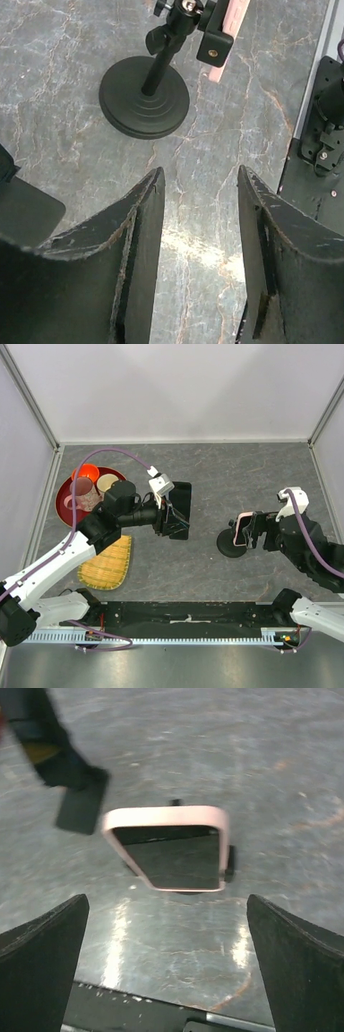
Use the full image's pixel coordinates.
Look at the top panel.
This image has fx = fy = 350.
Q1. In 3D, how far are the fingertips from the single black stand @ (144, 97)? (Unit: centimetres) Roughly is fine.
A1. Around 29 cm

